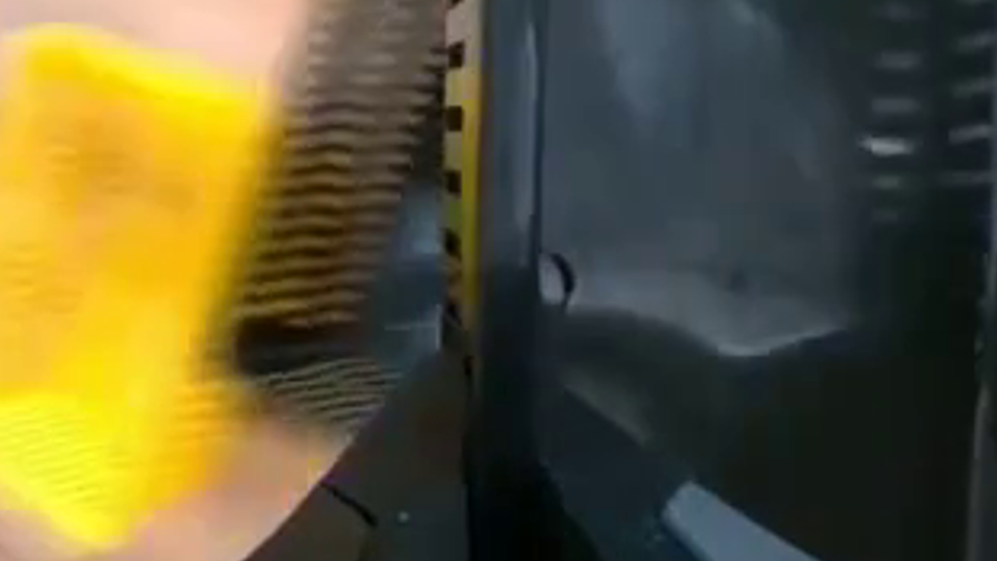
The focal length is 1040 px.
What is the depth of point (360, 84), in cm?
32.4
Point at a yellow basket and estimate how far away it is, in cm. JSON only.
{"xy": [56, 392], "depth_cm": 41.3}
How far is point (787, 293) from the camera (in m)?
0.178
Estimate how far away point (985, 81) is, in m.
0.183
